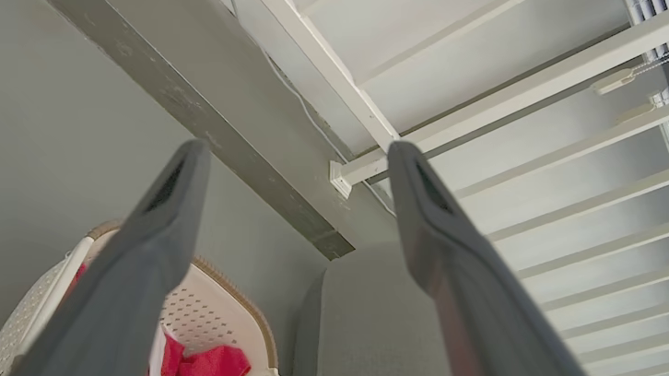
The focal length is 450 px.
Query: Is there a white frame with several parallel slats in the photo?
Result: Yes, there is a white frame with parallel slats on the right side.
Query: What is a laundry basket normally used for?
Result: It is normally used for holding and carrying clothes that need washing or have been washed.
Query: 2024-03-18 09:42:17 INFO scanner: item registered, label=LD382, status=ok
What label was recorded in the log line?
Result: LD382
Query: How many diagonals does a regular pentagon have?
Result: A regular pentagon has five diagonals.
Query: the depth at the basket at (212, 311)?
Result: Approximately 56.6 cm.
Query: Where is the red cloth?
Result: The red cloth is in the light-coloured basket with small holes.
